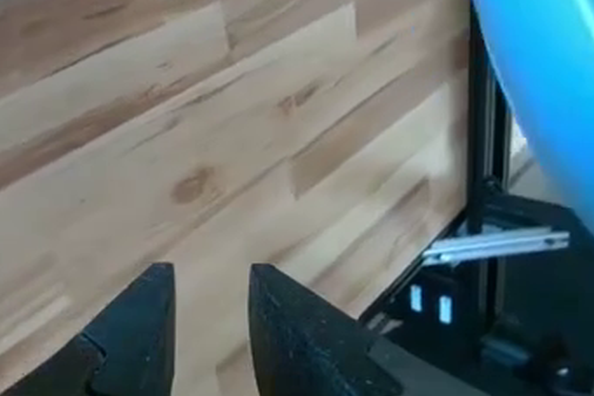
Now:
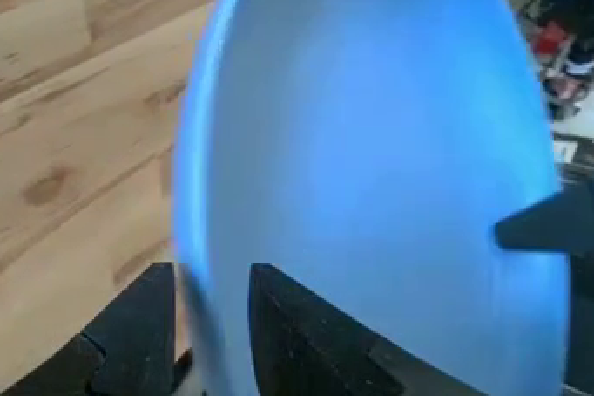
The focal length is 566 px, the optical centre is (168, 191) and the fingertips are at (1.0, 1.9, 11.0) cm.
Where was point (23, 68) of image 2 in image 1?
[174, 75]
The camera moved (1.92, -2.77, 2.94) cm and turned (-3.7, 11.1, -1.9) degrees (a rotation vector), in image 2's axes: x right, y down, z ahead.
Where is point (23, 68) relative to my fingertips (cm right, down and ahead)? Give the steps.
Same point in image 1: (174, 75)
Lens distortion: small
Without the rotation = (174, 75) rotated by (3.7, -11.1, 1.9) degrees = (67, 32)
Disparity in x = 67 - 23 = 44 px
Pixels from centre = 67 - 168 = -101 px
Depth = (focal length · move right - pixels from centre · move ahead) / disparity = (566 · 1.92 - (-101) · 2.94) / 44 = (1086.72 - (-296.94)) / 44 = 1383.66 / 44 = 31.4 cm
Right of the camera = (x - centre x) · depth / focal length = (23 - 168) · 31.4 / 566 = -8.0 cm
Down from the camera = (y - centre y) · depth / focal length = (68 - 191) · 31.4 / 566 = -6.8 cm
From the fingertips = (right, down, depth) - fingertips = (-8.0, -6.8, 31.4) - (1.0, 1.9, 11.0) = (-9.0, -8.7, 20.4) cm
Would the fingertips close on that exact spot? no
